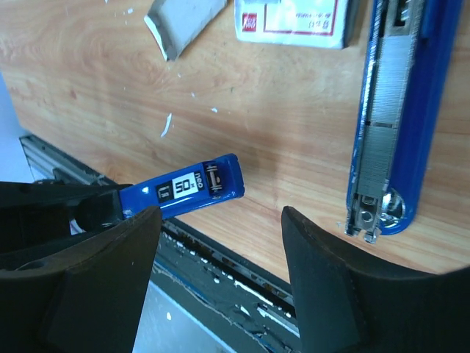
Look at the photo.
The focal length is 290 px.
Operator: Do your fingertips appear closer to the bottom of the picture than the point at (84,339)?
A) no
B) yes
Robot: A
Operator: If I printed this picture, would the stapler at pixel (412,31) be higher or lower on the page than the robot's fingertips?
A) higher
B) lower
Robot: A
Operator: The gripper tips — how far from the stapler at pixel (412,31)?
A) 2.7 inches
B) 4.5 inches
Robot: B
